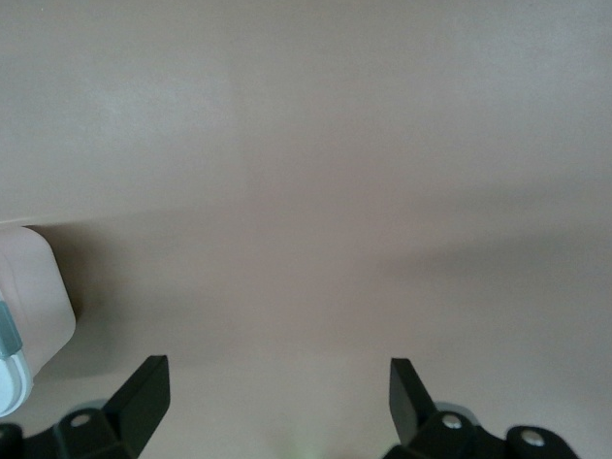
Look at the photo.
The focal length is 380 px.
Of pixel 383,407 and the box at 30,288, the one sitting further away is pixel 383,407.
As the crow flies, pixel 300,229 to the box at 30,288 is 0.36 m.
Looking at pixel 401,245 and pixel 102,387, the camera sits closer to pixel 401,245.
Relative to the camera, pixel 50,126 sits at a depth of 0.52 m.
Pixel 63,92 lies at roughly 0.51 m from the camera.
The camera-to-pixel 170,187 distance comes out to 0.53 m.
